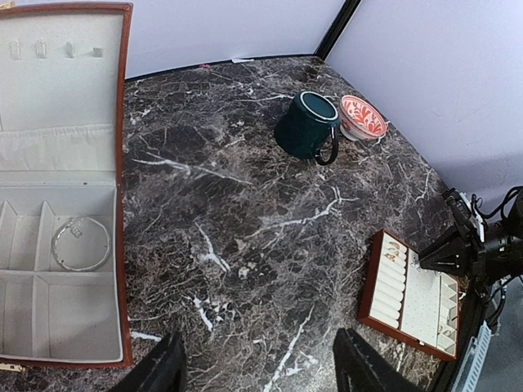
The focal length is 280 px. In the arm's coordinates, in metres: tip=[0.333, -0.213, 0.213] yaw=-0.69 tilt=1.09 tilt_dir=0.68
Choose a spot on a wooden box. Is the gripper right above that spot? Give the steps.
Wooden box: pixel (409, 302)
Where the gripper would land: (189, 361)
Gap right in the picture: about 0.304 m
Gap up in the picture: about 0.070 m
Picture right, in the arm's axes = (cos(yaw), sin(yaw)) = (cos(-0.69), sin(-0.69)) = (0.771, -0.637)
Picture up, in the arm's axes = (-sin(yaw), cos(yaw)) = (0.637, 0.771)
Move = gap right * picture right + gap up * picture up = 0.304 * (0.771, -0.637) + 0.070 * (0.637, 0.771) = (0.279, -0.140) m
New position = tip + move = (0.333, -0.213) + (0.279, -0.140) = (0.612, -0.353) m
Length of the move = sqrt(0.279^2 + (-0.140)^2) = 0.312 m
Lined up (within 0.02 m)? 0.312 >= 0.02, so no
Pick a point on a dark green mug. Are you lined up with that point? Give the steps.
Dark green mug: pixel (311, 118)
Where the gripper would land: (189, 361)
Gap right in the picture: about 0.130 m
Gap up in the picture: about 0.324 m
Picture right, in the arm's axes = (cos(yaw), sin(yaw)) = (cos(-0.69), sin(-0.69)) = (0.771, -0.637)
Picture up, in the arm's axes = (-sin(yaw), cos(yaw)) = (0.637, 0.771)
Move = gap right * picture right + gap up * picture up = 0.130 * (0.771, -0.637) + 0.324 * (0.637, 0.771) = (0.307, 0.167) m
New position = tip + move = (0.333, -0.213) + (0.307, 0.167) = (0.640, -0.046) m
Length of the move = sqrt(0.307^2 + 0.167^2) = 0.349 m
Lined up (within 0.02 m)? 0.349 >= 0.02, so no
